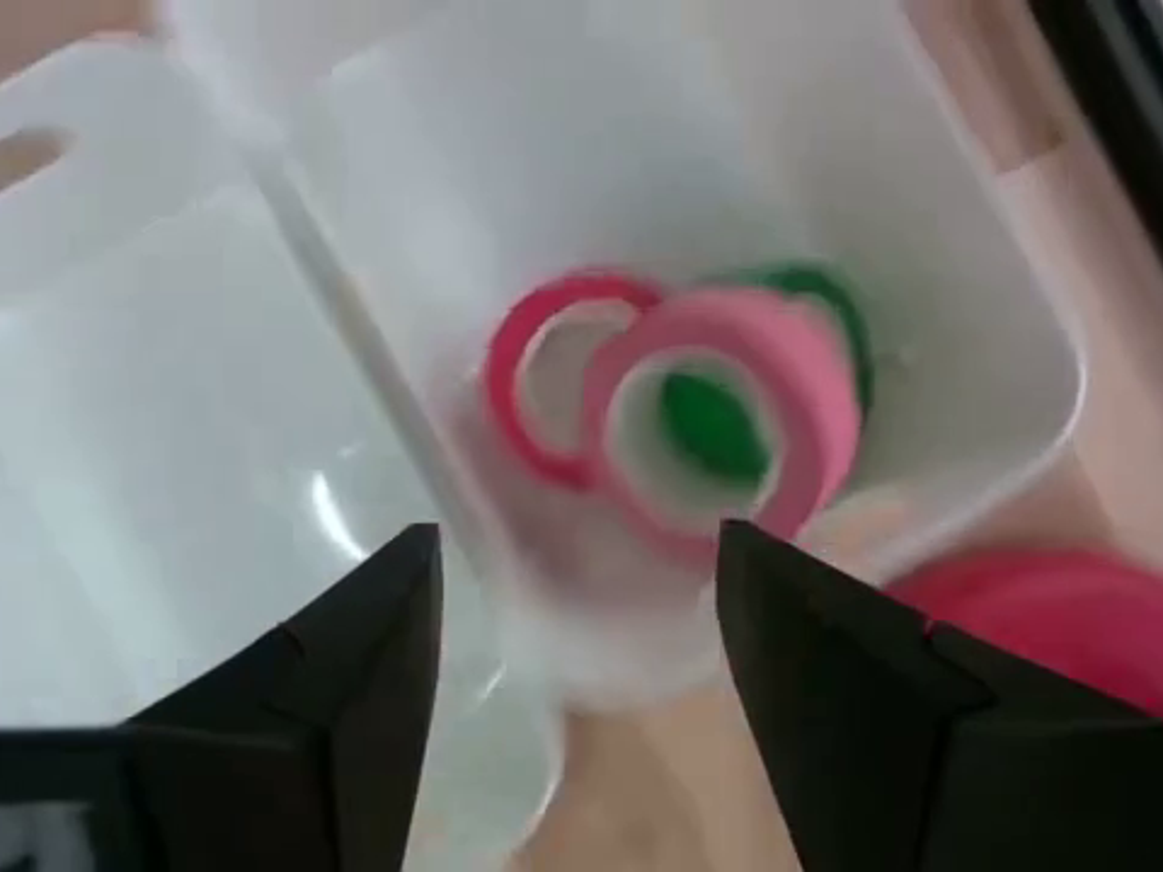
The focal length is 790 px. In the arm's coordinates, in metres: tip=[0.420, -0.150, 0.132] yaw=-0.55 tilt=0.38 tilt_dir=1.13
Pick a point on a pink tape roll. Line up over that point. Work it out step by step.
Pink tape roll: pixel (723, 425)
Going straight down, the gripper lands at: (575, 506)
Gap right in the image ~ 0.035 m
Gap up in the image ~ 0.023 m
Image right, in the arm's axes = (cos(yaw), sin(yaw)) = (cos(-0.55), sin(-0.55)) = (0.853, -0.523)
Image up, in the arm's axes = (-sin(yaw), cos(yaw)) = (0.523, 0.853)
Move = gap right * image right + gap up * image up = 0.035 * (0.853, -0.523) + 0.023 * (0.523, 0.853) = (0.042, 0.001) m
Goal = tip + move = (0.420, -0.150) + (0.042, 0.001) = (0.462, -0.149) m
Distance to move = sqrt(0.042**2 + 0.001**2) = 0.042 m
Lined up before the move (within 0.02 m)? 0.042 >= 0.02, so no
